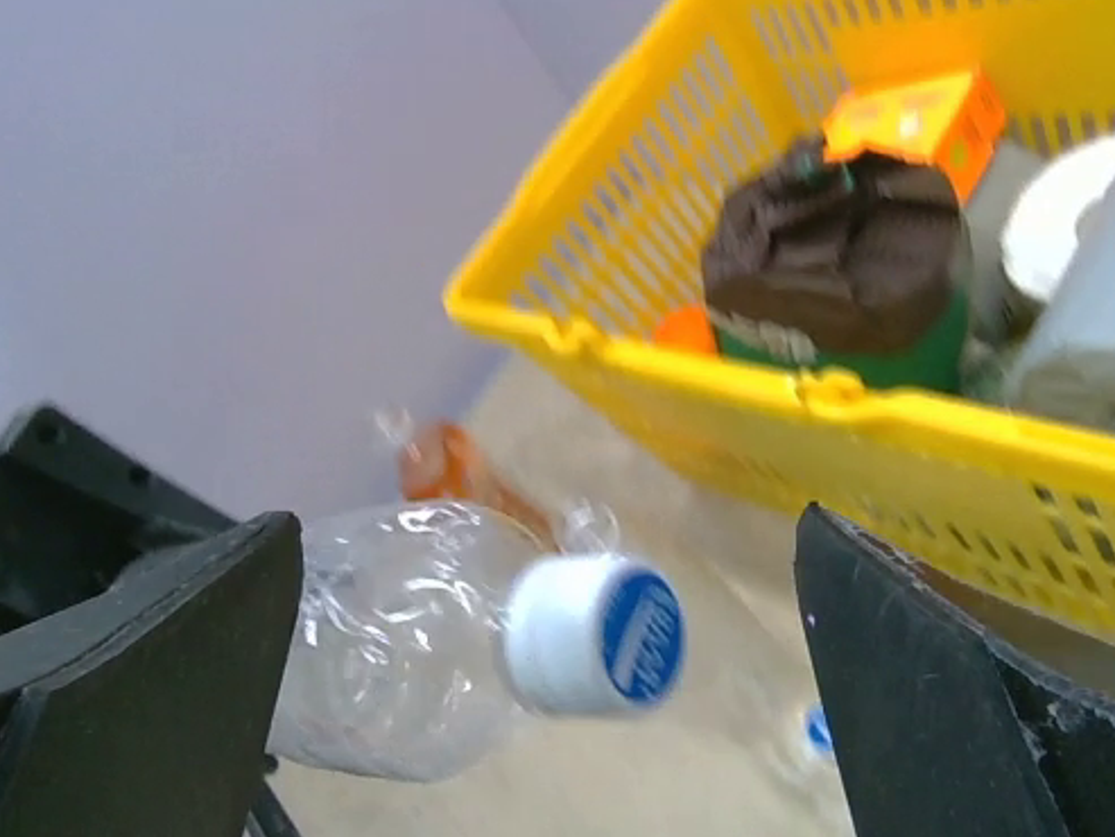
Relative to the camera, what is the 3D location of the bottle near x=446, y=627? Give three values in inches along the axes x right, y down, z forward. (-0.8, 1.6, 7.0)
